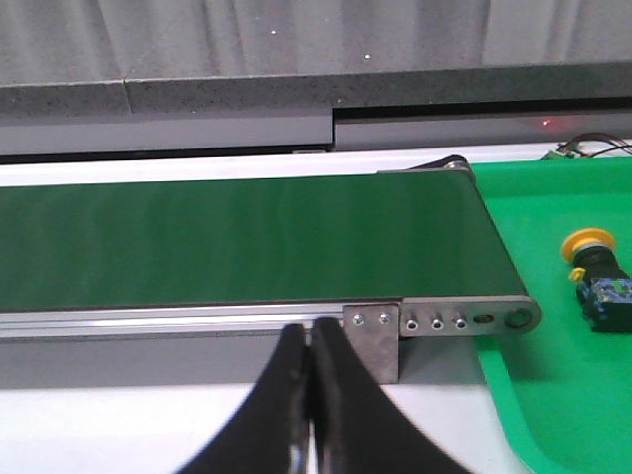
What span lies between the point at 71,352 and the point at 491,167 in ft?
1.30

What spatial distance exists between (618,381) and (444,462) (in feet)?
1.11

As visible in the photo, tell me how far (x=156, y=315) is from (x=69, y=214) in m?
0.14

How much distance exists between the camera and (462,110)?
0.62 m

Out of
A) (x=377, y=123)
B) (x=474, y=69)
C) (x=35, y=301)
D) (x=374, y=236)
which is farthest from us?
(x=377, y=123)

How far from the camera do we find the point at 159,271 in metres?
0.35

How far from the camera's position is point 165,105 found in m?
0.58

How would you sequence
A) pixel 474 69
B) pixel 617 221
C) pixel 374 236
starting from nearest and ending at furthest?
pixel 374 236 < pixel 617 221 < pixel 474 69

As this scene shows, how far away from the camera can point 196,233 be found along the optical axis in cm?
38.4

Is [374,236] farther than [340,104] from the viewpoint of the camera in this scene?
No

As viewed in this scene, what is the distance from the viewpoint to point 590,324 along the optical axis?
1.268 feet

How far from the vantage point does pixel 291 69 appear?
1.906 feet

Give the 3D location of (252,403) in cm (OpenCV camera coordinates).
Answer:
(-0.9, 2.5, 8.2)

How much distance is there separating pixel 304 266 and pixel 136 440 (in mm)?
146

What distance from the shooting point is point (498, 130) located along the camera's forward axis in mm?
622

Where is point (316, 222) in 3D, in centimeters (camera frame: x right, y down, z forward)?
(0.0, -1.1, 39.0)

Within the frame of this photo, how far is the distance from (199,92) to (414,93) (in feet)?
0.76

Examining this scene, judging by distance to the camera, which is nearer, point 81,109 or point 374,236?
point 374,236

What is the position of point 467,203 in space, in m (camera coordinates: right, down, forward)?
(0.112, -0.025, 0.402)

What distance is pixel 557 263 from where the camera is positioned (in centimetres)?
44.9

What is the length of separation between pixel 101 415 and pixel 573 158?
0.50 m

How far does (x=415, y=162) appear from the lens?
60.0cm

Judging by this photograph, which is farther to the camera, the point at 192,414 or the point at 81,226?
the point at 81,226
